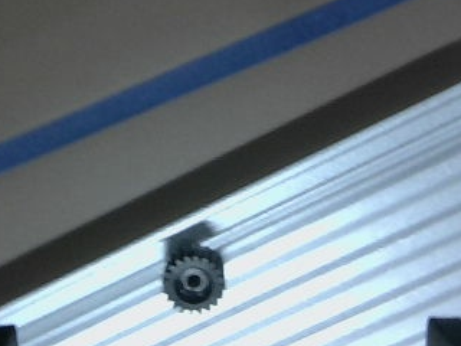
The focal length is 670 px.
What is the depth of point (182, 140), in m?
0.227
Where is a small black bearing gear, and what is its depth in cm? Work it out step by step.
Pixel: (192, 280)
Opposite edges: (193, 247), (193, 310)
Size in pixels = 310 - 247 = 63 px
Actual size ≈ 2.1 cm
Depth = focal length × actual size / size in pixels = 670 × 2.1 / 63 = 22.3 cm
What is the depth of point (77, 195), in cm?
23.2
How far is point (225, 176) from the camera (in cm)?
22.9
